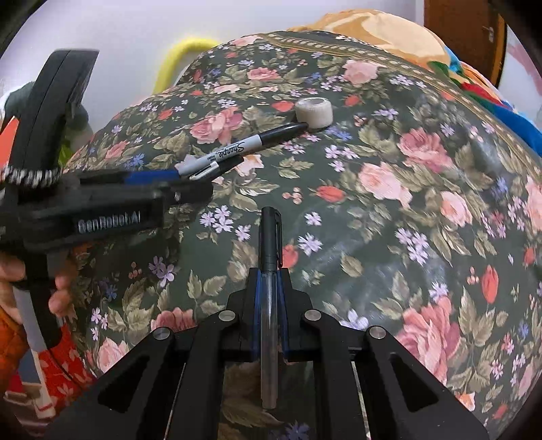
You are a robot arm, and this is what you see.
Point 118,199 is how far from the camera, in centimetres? around 7.9 centimetres
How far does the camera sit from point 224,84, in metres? around 0.285 metres
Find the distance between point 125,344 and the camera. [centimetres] around 11.4 centimetres
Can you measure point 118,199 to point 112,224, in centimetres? around 1.2 centimetres
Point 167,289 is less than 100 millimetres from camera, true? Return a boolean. false
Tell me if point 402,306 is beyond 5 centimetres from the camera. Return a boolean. true
